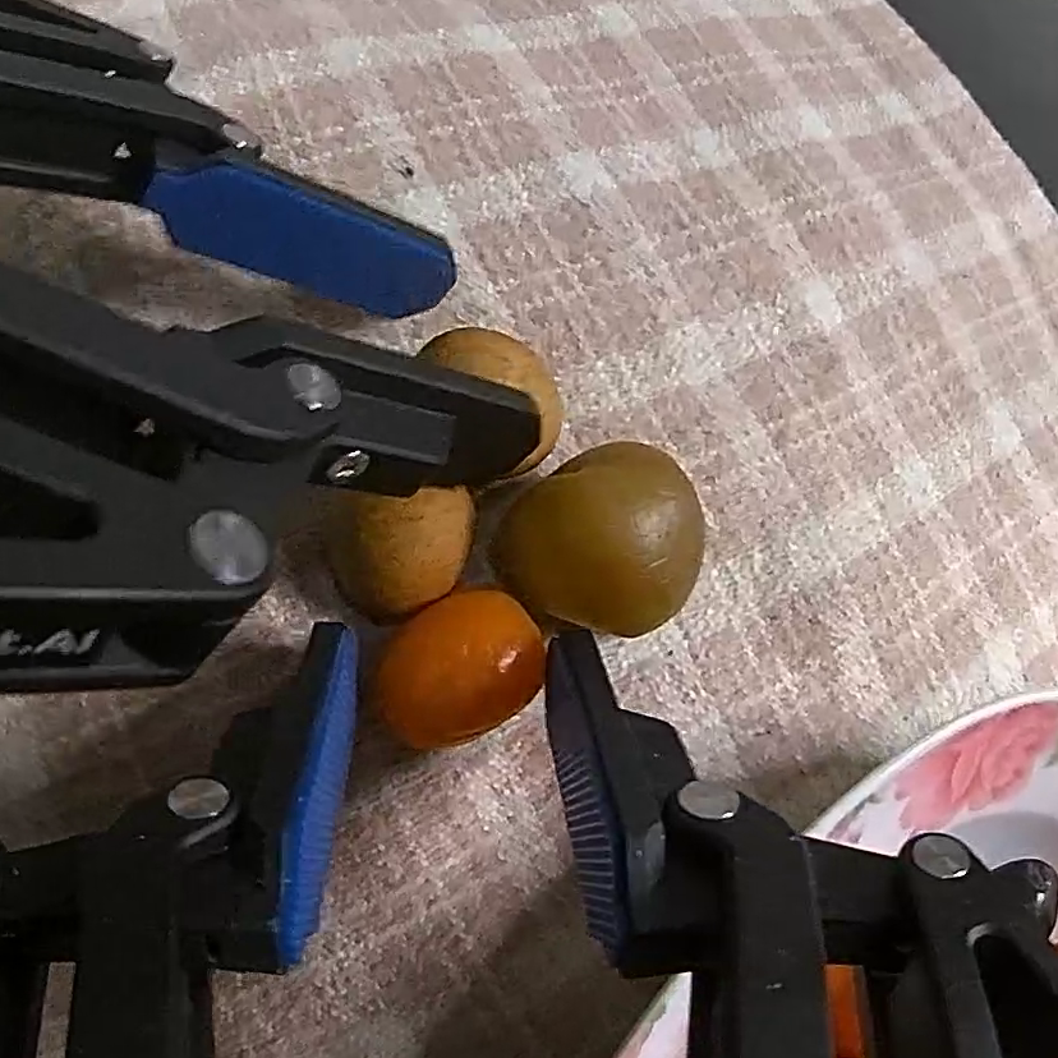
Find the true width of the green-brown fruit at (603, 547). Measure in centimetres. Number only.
3.3
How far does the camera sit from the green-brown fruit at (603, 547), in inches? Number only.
4.8
